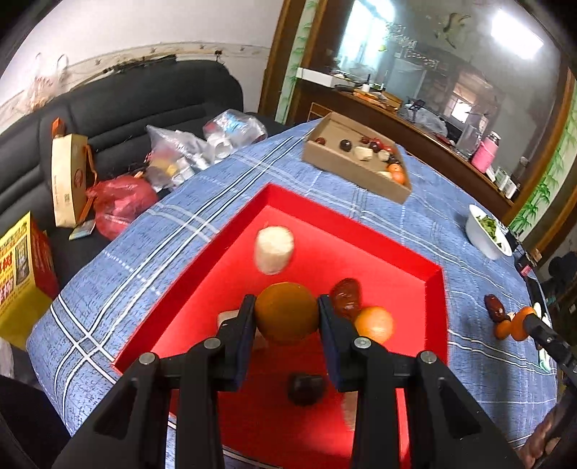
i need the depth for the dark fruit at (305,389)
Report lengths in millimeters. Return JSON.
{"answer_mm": 122}

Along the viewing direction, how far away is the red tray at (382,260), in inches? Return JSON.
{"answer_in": 9.8}

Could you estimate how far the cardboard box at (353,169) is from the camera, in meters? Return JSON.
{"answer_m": 0.342}

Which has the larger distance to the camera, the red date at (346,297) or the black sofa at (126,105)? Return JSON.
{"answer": "black sofa"}

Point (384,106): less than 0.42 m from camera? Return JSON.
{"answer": false}

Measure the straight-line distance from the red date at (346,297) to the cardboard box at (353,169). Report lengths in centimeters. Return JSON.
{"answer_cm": 24.3}

